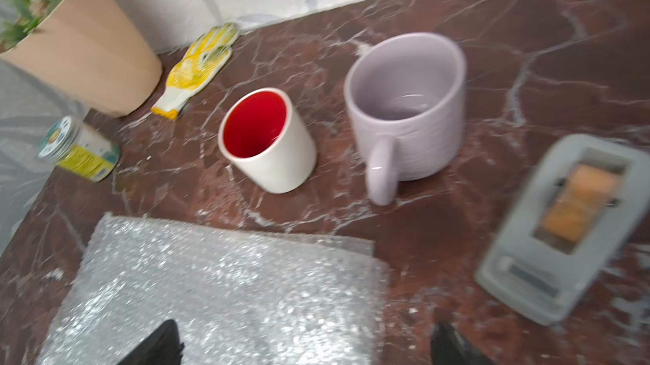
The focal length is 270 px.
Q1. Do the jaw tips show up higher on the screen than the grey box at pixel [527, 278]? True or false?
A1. False

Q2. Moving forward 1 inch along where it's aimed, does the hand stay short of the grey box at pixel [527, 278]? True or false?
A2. True

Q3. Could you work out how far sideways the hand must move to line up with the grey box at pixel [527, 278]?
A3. 6 inches to the right

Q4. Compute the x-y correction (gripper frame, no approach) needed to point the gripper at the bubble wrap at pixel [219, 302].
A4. 4 inches to the left, 6 inches down

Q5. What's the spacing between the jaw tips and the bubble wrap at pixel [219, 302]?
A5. 9 inches

